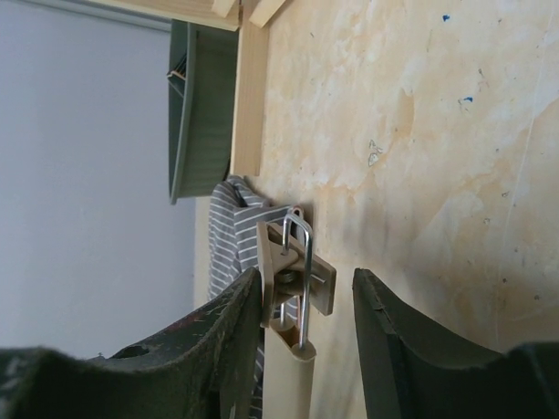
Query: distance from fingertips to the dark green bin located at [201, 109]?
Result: ~28.7 centimeters
